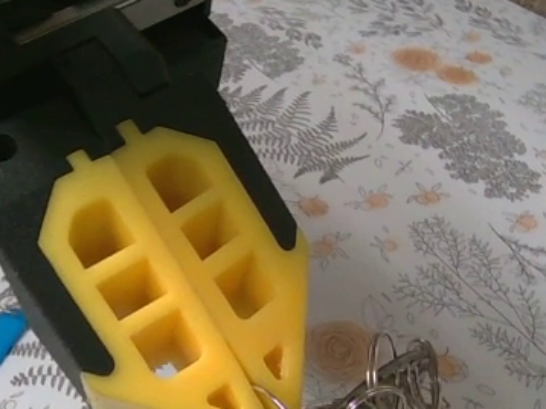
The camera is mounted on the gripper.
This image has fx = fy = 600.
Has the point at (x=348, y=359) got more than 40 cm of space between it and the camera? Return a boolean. false
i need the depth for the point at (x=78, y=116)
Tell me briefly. The camera is 10.8 cm from the point at (x=78, y=116).
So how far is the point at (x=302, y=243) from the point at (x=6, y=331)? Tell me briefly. approx 26.5 cm
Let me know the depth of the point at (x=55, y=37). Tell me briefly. I'd estimate 11.0 cm.
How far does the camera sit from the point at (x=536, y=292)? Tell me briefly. Close to 36.3 cm.
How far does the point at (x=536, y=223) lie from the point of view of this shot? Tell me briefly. It's 40.7 cm away.
